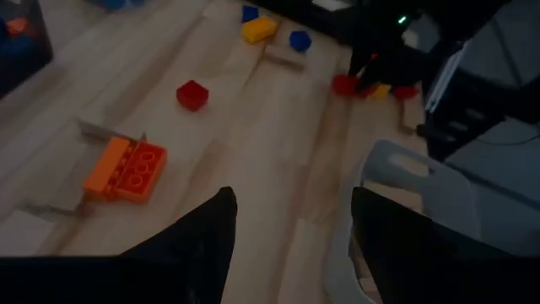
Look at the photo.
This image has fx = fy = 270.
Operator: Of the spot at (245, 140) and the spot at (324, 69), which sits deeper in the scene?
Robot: The spot at (324, 69)
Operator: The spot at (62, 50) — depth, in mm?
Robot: Around 383 mm
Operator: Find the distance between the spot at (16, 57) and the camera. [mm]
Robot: Around 322 mm
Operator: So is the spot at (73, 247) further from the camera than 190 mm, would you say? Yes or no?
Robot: Yes
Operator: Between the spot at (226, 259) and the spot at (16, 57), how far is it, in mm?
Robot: Around 400 mm
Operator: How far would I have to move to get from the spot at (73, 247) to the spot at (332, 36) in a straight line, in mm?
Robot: Around 578 mm
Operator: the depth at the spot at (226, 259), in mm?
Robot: Around 89 mm
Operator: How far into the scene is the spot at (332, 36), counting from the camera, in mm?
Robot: Around 593 mm
